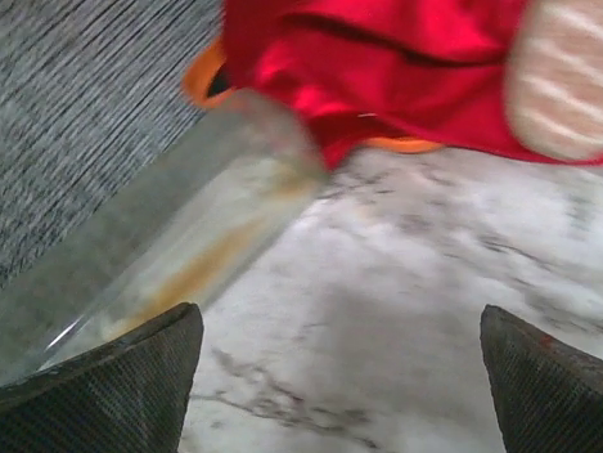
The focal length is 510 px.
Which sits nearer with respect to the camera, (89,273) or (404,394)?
(404,394)

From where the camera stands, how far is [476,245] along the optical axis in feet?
0.721

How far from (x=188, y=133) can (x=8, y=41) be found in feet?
0.383

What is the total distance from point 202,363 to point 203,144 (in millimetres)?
109

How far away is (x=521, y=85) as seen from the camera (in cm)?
20.8

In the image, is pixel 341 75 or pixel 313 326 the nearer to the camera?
pixel 313 326

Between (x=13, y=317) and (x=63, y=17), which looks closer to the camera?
(x=13, y=317)

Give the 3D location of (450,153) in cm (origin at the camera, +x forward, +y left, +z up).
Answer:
(25.7, -7.7, 3.8)

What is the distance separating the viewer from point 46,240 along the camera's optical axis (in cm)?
32.0

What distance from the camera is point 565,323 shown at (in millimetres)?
185

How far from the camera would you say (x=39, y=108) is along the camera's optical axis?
0.303 m

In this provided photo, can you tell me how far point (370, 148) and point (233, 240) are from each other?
0.090m

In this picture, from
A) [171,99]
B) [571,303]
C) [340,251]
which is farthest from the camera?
[171,99]

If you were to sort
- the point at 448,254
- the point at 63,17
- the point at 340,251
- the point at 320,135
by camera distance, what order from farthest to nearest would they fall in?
the point at 63,17
the point at 320,135
the point at 340,251
the point at 448,254

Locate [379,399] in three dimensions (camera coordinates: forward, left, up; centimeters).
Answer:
(19.3, -3.1, -6.8)

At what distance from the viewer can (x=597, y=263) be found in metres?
0.194

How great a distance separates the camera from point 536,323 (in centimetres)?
18.9

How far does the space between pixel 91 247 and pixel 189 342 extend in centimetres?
13.4

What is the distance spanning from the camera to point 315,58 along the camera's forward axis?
0.273m

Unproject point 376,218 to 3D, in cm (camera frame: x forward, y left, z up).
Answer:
(24.9, -3.7, 0.4)

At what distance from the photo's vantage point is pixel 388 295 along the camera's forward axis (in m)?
0.220

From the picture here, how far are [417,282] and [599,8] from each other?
0.129 metres

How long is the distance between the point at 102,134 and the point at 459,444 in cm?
28.0
